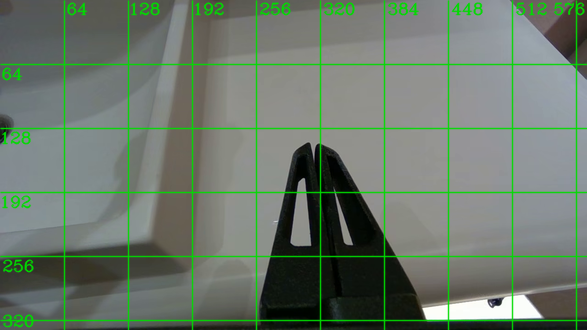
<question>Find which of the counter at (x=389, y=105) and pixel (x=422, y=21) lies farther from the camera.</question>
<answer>pixel (x=422, y=21)</answer>
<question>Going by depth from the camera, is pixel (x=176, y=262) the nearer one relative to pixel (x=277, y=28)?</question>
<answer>yes</answer>
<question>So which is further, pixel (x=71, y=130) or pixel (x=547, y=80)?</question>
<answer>pixel (x=71, y=130)</answer>
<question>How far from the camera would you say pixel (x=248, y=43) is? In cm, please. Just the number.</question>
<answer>34.1</answer>
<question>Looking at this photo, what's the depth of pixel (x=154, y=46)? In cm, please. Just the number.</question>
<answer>36.7</answer>
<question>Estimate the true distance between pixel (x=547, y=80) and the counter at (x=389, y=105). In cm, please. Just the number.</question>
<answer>15.5</answer>
